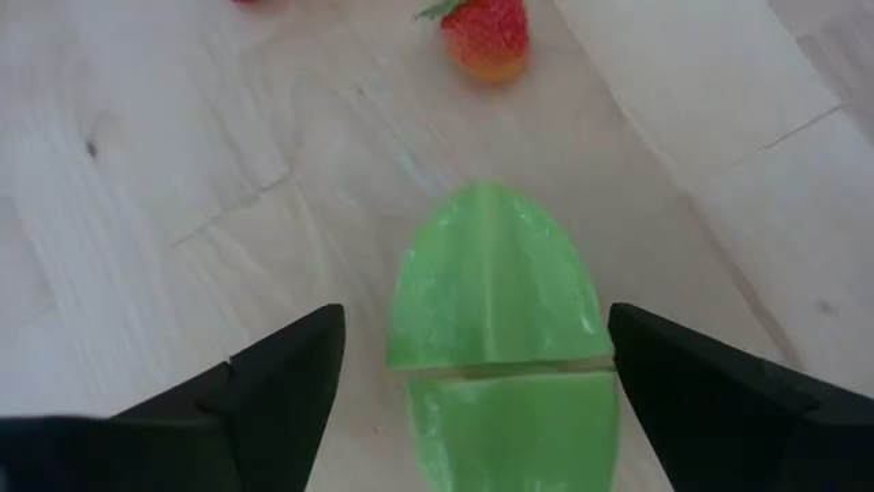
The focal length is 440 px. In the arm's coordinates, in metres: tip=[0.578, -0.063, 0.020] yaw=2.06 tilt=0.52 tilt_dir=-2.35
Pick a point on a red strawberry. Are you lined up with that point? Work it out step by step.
Red strawberry: pixel (484, 25)
Where the gripper would land: (481, 327)
Error right in the image: about 0.002 m
Error up in the image: about 0.079 m
Image right, in the arm's axes = (cos(yaw), sin(yaw)) = (cos(2.06), sin(2.06)) = (-0.470, 0.883)
Image up, in the arm's axes = (-sin(yaw), cos(yaw)) = (-0.883, -0.470)
Move = error right * image right + error up * image up = 0.002 * (-0.470, 0.883) + 0.079 * (-0.883, -0.470) = (-0.071, -0.035) m
Goal = tip + move = (0.578, -0.063) + (-0.071, -0.035) = (0.507, -0.098) m
Distance to move = sqrt((-0.071)^2 + (-0.035)^2) = 0.079 m
Lined up (within 0.02 m)? 0.079 >= 0.02, so no
